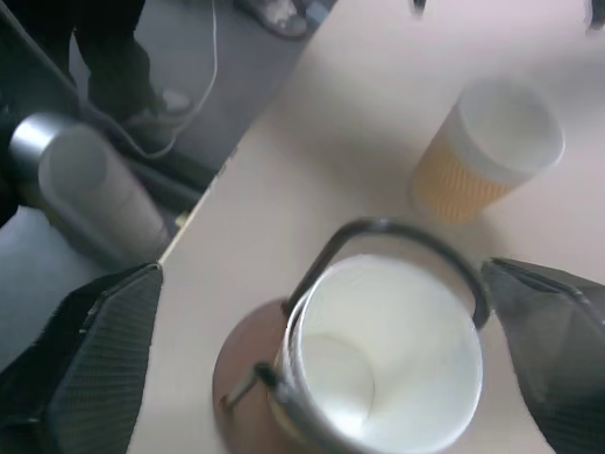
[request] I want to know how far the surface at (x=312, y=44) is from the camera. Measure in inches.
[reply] Depth: 15.8 inches.
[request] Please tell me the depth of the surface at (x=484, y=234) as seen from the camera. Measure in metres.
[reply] Looks like 0.349 metres.
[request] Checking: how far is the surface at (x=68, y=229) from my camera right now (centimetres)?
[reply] The surface at (x=68, y=229) sits about 42.3 centimetres away.
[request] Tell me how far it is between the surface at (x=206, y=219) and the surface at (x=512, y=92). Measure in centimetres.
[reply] Close to 21.4 centimetres.
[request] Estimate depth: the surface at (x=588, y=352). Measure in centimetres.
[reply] The surface at (x=588, y=352) sits about 6.9 centimetres away.
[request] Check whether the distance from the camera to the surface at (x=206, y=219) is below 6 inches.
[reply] no
